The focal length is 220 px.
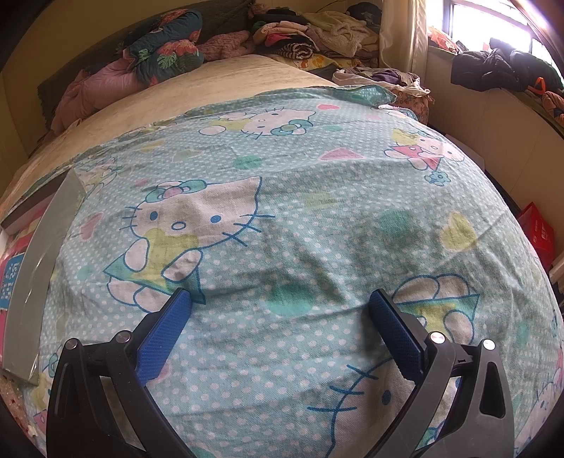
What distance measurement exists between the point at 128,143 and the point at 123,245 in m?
0.215

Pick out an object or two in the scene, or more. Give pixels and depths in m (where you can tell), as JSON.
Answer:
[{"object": "grey box", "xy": [39, 267]}, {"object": "sheet", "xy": [317, 218], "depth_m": 0.127}]

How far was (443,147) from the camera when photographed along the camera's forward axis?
178mm

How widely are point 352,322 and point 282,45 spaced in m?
1.474

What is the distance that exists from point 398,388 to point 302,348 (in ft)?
0.159

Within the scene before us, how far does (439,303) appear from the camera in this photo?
8.7 centimetres

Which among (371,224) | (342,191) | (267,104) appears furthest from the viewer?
(267,104)

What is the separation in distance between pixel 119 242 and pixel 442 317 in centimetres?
20.3

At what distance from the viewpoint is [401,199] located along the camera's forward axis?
13.2cm

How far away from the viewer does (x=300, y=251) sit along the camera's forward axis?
0.113m

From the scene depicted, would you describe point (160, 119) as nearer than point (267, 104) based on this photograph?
No

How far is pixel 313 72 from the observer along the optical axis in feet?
3.498

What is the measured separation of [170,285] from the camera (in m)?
0.099

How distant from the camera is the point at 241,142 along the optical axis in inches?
7.63

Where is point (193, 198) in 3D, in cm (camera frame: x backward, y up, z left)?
(-14.3, 2.3, 6.1)

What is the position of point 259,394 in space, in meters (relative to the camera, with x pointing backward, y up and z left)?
(-0.068, -0.065, 0.008)

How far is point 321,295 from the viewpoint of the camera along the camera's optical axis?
9.8 centimetres

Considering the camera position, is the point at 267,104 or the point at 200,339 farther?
the point at 267,104
